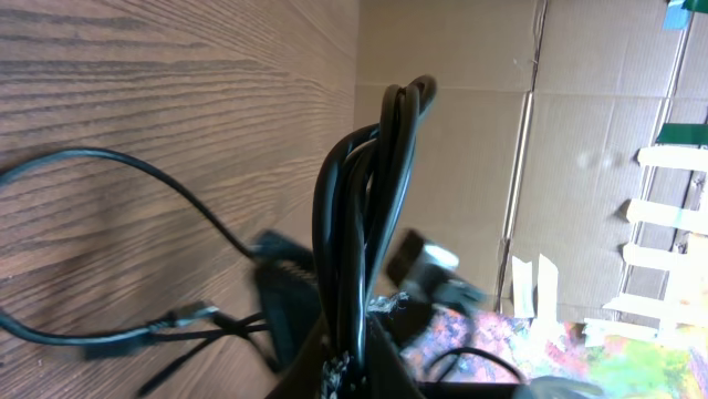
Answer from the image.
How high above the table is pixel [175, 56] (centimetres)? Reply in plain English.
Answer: It's 0.0 cm up.
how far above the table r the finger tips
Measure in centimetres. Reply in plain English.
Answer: The drop is 16.8 cm.
